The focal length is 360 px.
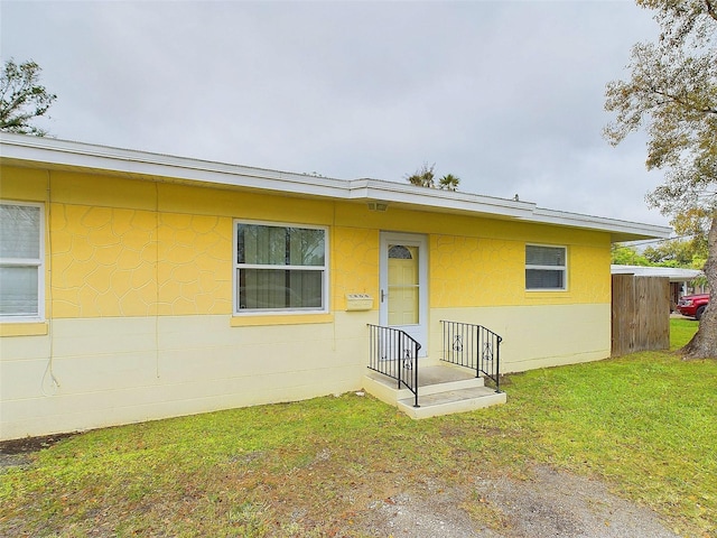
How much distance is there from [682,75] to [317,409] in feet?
33.4

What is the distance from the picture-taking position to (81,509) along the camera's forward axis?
2584 millimetres

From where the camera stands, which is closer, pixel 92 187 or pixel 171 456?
pixel 171 456

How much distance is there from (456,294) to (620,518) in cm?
407

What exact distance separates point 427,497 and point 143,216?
13.6 feet

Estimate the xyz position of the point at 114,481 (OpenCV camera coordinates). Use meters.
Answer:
(-1.98, 1.72, 2.95)

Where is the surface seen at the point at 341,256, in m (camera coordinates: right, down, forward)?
(-0.26, -0.19, 5.38)

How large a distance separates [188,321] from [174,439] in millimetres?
1351

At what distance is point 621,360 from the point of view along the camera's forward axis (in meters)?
7.84

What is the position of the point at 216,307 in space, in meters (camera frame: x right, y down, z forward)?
(-1.80, 0.49, 4.62)

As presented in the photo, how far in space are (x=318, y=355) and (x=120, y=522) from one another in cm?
298

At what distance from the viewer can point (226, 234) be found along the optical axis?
4.70 metres

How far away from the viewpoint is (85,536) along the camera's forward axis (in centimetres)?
229

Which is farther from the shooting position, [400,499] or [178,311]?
[178,311]

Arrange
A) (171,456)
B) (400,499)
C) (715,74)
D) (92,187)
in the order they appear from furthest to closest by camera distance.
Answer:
(715,74) > (92,187) > (171,456) > (400,499)

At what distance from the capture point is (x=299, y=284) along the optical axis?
518 cm

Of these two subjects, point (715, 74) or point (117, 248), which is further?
point (715, 74)

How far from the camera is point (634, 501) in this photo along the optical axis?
8.91 feet

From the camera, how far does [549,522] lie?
248cm

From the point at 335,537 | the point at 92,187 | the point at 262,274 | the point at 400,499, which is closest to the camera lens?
the point at 335,537

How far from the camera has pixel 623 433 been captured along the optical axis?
395 cm

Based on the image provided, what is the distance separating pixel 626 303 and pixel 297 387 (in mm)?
8172

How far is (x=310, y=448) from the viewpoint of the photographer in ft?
11.7
